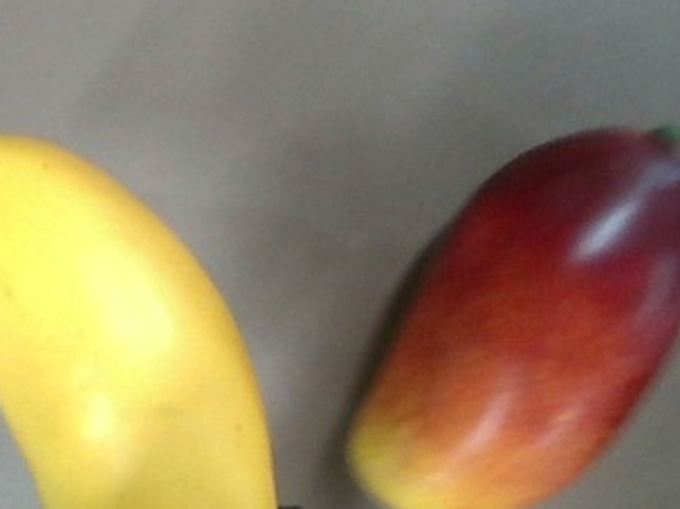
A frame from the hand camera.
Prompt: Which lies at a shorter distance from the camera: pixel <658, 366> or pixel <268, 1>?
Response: pixel <658, 366>

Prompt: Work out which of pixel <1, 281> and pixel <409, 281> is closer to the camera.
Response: pixel <1, 281>

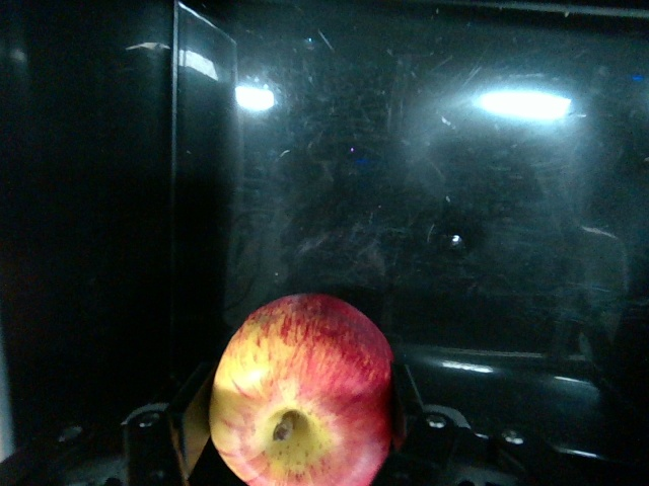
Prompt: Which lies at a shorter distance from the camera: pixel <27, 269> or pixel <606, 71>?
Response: pixel <27, 269>

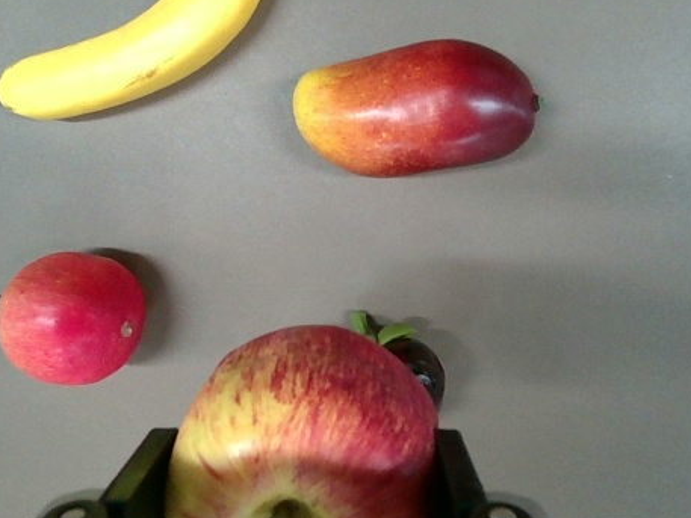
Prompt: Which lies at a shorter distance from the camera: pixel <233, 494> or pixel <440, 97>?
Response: pixel <233, 494>

